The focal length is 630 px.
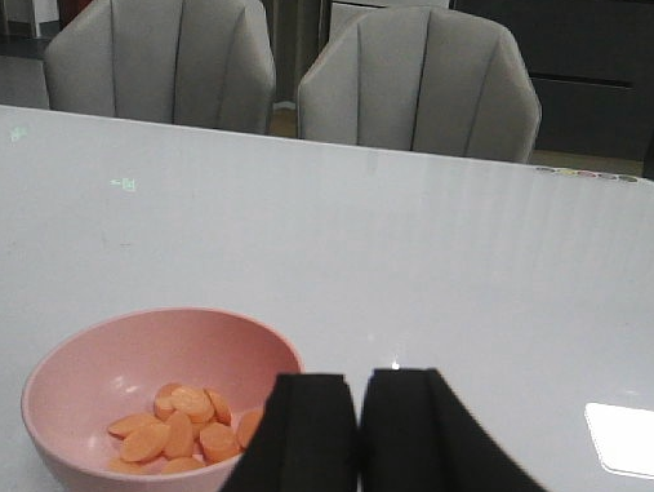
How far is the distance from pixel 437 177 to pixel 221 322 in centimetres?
49.4

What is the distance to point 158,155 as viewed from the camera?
0.81 m

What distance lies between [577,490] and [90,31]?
4.292 ft

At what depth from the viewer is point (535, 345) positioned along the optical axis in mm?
480

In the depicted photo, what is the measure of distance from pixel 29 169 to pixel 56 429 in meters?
0.48

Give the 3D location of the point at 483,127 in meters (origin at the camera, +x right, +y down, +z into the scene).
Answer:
(0.312, -0.237, 1.265)

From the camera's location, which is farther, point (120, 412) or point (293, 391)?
point (120, 412)

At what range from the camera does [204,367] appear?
0.39 meters

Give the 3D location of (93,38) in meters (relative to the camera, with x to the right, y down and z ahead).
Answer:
(-0.486, -0.433, 1.347)

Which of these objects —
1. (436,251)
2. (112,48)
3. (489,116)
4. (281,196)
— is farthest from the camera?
(112,48)

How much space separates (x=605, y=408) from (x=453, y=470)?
1.249ft

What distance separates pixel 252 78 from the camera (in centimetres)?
129.7

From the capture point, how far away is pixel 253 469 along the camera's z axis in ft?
0.29

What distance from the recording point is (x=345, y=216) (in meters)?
0.68

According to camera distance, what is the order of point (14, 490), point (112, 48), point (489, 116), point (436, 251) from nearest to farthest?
point (14, 490) → point (436, 251) → point (489, 116) → point (112, 48)

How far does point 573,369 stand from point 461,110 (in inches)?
36.08

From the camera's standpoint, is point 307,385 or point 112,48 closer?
point 307,385

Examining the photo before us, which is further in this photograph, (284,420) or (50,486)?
(50,486)

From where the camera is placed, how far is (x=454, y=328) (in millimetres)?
494

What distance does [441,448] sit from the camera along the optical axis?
0.09 metres

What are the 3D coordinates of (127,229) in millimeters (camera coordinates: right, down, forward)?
(-190, -16, 610)

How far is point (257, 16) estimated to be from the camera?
1.35 meters

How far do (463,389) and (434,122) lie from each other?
3.183 feet
